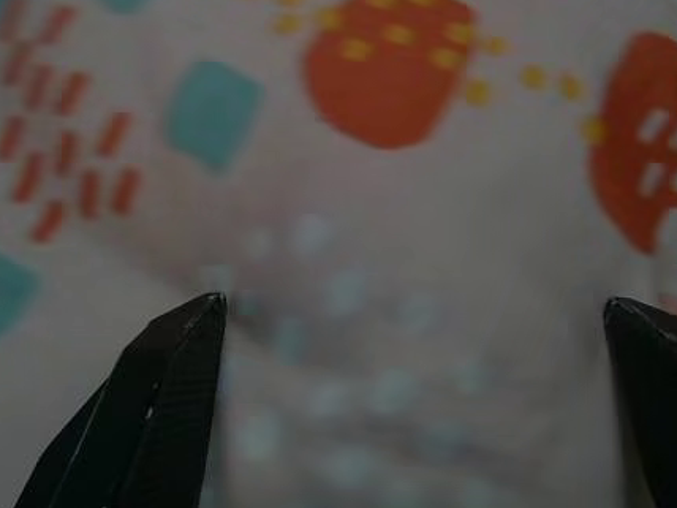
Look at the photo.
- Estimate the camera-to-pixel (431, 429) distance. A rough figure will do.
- 4in
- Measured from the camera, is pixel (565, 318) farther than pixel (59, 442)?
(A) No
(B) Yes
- B
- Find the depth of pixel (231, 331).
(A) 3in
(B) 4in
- B
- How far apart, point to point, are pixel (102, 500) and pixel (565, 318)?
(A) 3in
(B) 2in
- A
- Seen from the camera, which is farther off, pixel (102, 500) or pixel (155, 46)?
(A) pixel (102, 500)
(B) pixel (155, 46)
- B
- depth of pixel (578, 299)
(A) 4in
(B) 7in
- A
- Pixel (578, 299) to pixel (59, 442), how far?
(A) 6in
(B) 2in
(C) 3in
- C
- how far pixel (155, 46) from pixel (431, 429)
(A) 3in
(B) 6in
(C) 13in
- A
